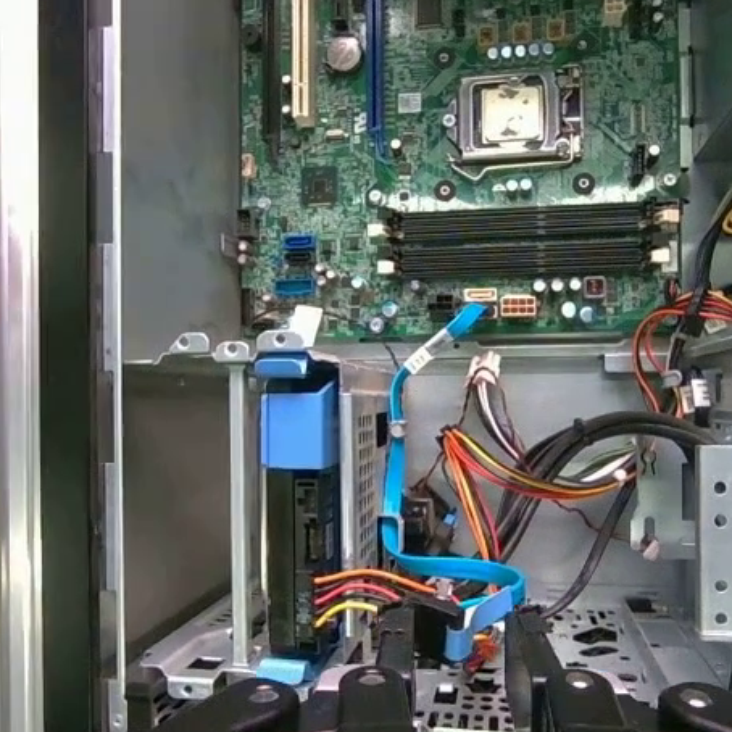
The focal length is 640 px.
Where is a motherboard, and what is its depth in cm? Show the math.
Pixel: (449, 152)
Opposite edges: (242, 169), (681, 169)
Apparent size = 681 - 242 = 439 px
Actual size ~ 24.6 cm
Distance from the camera = focal length * actual size / apparent size = 640 * 24.6 / 439 = 35.9 cm
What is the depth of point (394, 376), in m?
0.312
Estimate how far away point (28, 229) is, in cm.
42.1
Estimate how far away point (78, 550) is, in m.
0.219
